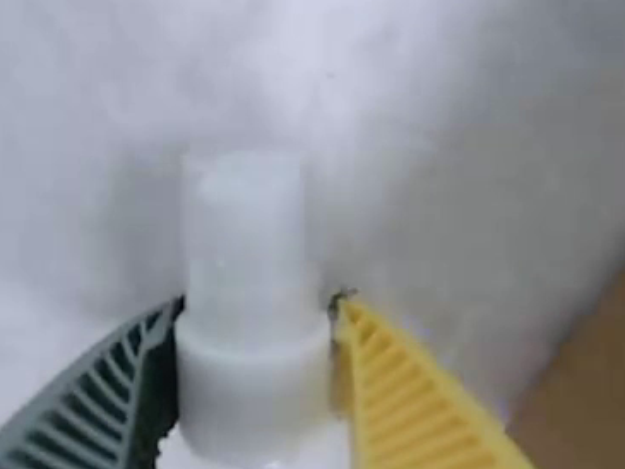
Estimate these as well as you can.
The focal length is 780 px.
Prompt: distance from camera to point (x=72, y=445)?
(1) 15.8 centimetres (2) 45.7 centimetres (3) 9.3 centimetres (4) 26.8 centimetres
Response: 3

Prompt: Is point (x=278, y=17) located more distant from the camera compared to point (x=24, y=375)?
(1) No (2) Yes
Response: 1

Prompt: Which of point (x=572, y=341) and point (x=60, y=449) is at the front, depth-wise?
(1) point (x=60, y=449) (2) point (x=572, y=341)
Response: 1

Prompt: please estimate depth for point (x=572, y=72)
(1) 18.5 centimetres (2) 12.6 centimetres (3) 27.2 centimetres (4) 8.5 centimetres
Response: 2

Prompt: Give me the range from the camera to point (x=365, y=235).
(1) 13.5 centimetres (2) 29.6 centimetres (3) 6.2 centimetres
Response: 1

